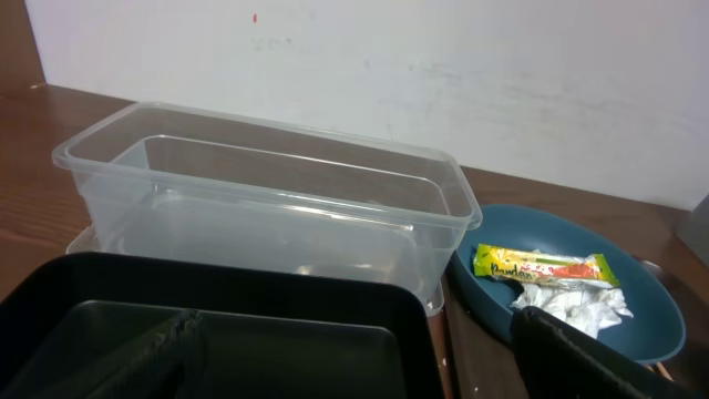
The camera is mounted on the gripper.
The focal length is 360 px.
The forward offset of the white tissue seen at (589, 308) from the gripper's fingertips along the gripper's axis is 6.9 inches.
Projected onto the approach axis, the distance from the fingertips to the blue plate seen at (517, 227) comes to 11.5 inches.
Relative to my fingers, the blue plate seen at (517, 227) is on my right.
Compared with the jaws, the white tissue seen at (589, 308) is off to the right.
